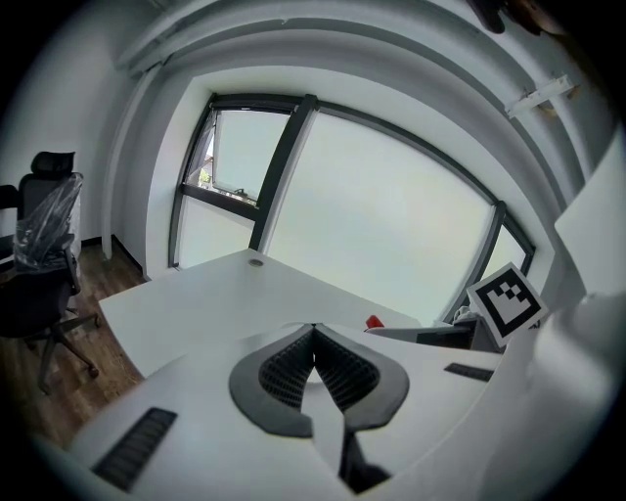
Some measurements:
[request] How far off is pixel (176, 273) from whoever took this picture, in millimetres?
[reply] about 315 mm
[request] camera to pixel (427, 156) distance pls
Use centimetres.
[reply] about 72.8 cm
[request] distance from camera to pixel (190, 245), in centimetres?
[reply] about 114.9 cm
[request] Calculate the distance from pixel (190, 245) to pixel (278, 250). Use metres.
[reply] about 0.908 m
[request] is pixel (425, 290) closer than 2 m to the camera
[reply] yes
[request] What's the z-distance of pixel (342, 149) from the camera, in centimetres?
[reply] about 81.5 cm
